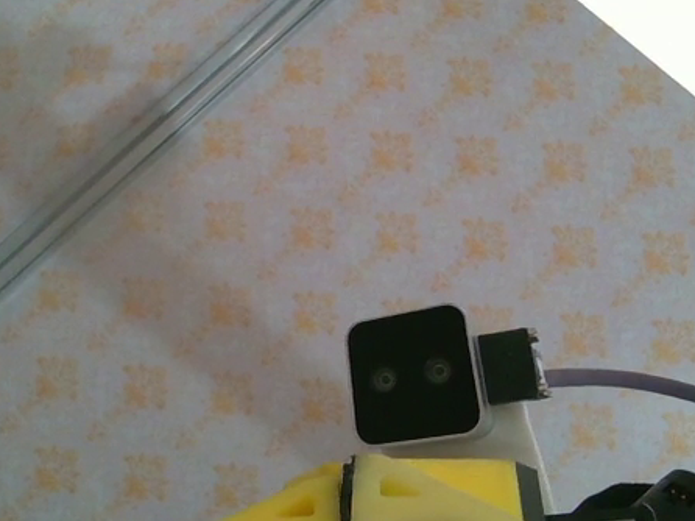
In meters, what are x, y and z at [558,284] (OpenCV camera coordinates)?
(0.225, 0.026, 0.654)

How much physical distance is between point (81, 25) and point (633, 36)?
7.545ft

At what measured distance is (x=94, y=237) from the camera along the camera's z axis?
2.197ft

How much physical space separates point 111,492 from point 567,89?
656mm

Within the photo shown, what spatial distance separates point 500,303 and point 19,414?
0.52 metres

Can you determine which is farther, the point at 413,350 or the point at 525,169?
the point at 525,169

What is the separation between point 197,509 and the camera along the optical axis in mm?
622

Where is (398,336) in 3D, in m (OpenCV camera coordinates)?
(0.016, 0.025, 0.200)

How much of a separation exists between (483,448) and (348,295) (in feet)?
1.54

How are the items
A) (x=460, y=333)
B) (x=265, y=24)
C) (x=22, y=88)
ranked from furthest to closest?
(x=265, y=24), (x=22, y=88), (x=460, y=333)

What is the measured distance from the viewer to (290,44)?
706 mm

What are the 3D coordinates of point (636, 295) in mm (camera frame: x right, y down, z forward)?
(306, 37, 649)

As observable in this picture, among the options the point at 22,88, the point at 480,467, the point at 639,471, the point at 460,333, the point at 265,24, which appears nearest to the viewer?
the point at 480,467

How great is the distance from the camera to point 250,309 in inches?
25.87

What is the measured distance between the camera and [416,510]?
0.07 metres

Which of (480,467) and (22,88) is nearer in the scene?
(480,467)

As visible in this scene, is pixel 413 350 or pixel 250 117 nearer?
pixel 413 350

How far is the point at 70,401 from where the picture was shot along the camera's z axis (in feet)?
2.10

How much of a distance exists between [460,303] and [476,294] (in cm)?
2.0

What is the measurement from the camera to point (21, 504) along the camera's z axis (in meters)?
0.62

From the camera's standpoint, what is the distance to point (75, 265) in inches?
26.17

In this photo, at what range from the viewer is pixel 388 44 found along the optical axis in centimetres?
70.4

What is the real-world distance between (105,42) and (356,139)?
275 millimetres
